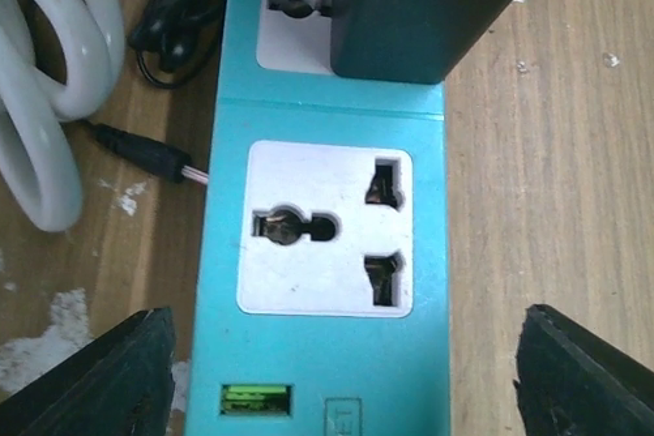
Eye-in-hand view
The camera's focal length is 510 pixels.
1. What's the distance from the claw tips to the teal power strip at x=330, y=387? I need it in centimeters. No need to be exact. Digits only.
1
